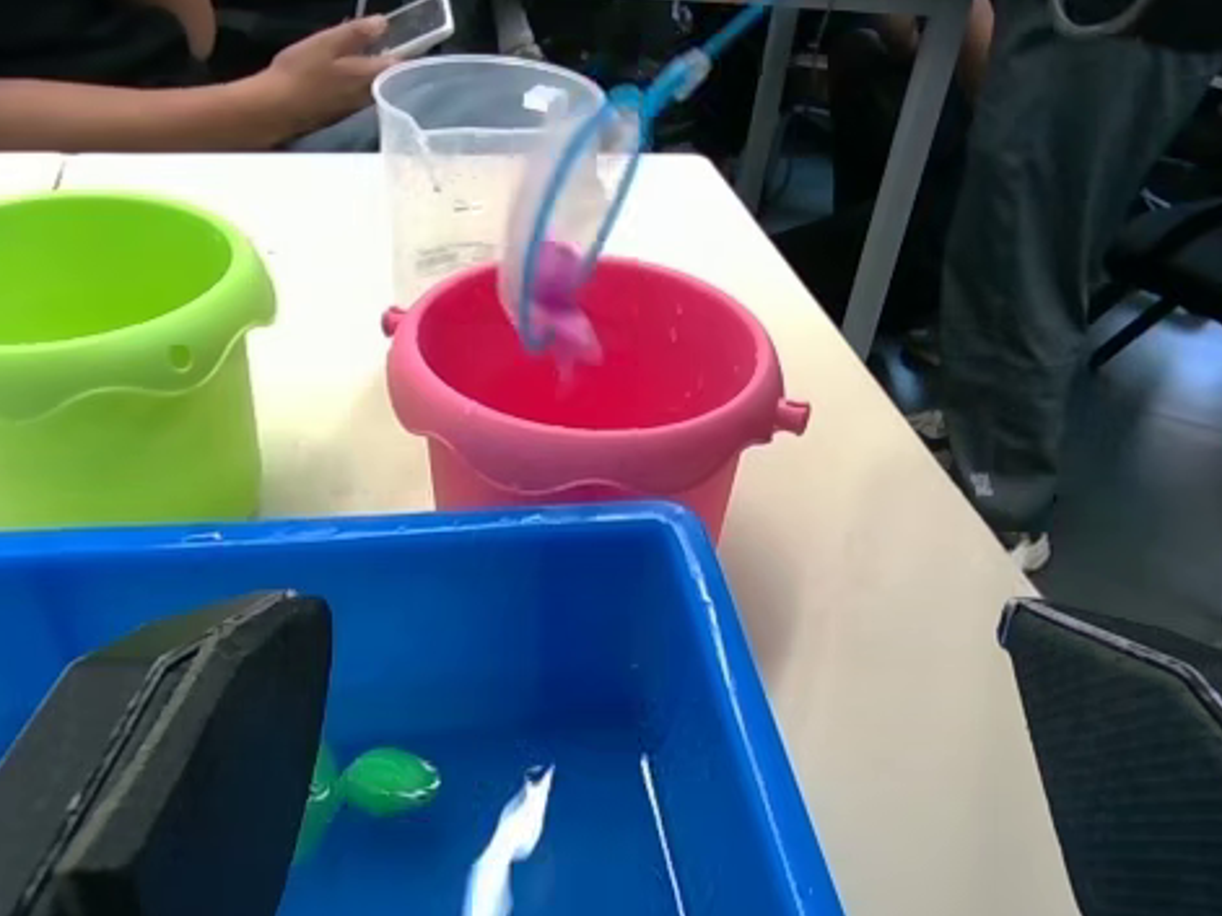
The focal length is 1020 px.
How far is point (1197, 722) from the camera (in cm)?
7.0
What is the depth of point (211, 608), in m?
0.083
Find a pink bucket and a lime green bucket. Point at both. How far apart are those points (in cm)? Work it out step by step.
Pink bucket: at (642, 450), depth ~ 25.0 cm
Lime green bucket: at (58, 359), depth ~ 25.8 cm
Offset across the image ~ 15.1 cm
Depth offset = 25.8 - 25.0 = 0.8 cm
Total distance = sqrt(offset across the image**2 + depth offset**2) = sqrt(15.1**2 + 0.8**2) = 15.1 cm
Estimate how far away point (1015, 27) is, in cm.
105.0
